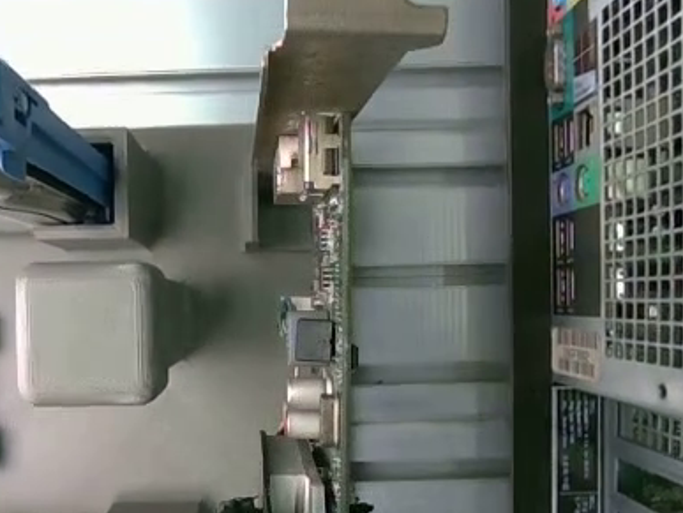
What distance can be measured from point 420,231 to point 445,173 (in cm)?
2.5

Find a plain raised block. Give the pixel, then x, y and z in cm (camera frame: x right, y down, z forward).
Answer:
(85, 332), at (-5.0, 1.5, 13.1)

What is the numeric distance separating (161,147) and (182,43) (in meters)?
0.043

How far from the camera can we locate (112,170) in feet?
0.773

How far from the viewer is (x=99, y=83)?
0.918ft

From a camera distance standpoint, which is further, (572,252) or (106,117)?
(106,117)

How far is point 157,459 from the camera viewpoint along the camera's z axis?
0.267 metres

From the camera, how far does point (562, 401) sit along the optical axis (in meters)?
0.273

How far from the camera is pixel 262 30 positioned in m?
0.287

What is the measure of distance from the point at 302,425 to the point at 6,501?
0.178 metres

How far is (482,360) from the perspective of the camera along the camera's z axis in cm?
28.7

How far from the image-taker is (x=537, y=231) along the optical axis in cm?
27.6

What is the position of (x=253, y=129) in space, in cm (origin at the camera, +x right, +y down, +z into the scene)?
(-3.6, -5.0, 28.1)

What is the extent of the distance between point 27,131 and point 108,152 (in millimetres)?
86

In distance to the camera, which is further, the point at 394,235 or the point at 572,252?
the point at 394,235

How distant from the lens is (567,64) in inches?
10.39

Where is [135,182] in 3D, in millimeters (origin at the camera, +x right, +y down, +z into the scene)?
(-73, -26, 243)

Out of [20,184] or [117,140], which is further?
[117,140]

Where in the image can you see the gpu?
[329, 267]
